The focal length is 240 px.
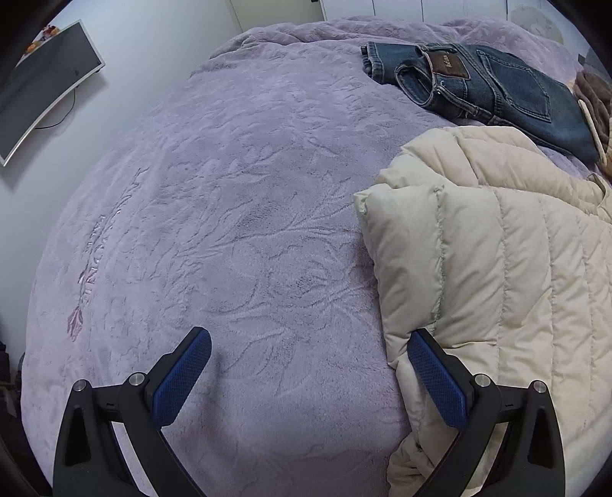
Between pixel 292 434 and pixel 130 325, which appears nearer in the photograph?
pixel 292 434

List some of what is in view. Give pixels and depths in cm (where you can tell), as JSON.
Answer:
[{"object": "cream quilted puffer jacket", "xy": [497, 267], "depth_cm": 8.5}, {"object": "monitor", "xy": [41, 88]}, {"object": "purple bedspread", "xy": [229, 229], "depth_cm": 16.7}]

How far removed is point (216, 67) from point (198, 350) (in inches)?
29.85

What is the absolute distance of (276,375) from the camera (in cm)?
11.8

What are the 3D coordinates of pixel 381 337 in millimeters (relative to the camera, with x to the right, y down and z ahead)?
(40, 41, 119)

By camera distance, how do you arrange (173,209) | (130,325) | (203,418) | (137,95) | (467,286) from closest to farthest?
(467,286), (203,418), (130,325), (173,209), (137,95)

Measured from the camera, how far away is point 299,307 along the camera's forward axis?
13.4cm

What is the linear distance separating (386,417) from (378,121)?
25.3 cm

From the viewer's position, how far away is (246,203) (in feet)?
0.576

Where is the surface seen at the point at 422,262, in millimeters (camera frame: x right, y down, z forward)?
(51, 1, 96)

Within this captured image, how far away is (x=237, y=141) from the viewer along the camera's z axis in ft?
0.745

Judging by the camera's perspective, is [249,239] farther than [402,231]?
Yes

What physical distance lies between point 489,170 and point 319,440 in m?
0.196

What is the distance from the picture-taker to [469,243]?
90 millimetres

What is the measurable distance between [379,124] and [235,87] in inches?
12.67

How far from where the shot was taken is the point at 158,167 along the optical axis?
0.813 ft

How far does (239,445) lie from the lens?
0.100 m

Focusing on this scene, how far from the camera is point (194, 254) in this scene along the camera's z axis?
0.533ft
